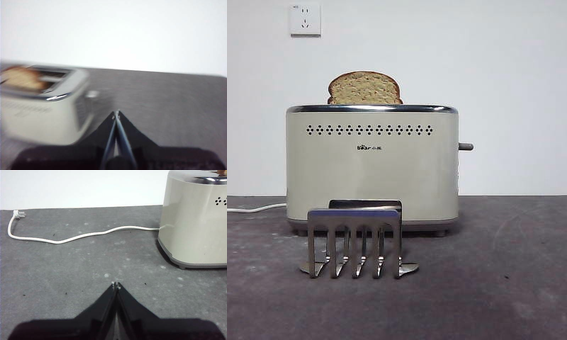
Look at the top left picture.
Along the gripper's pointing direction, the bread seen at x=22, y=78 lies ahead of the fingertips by 27.4 centimeters.
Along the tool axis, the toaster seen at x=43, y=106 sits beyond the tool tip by 22.2 centimeters.
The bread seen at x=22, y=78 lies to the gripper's left.
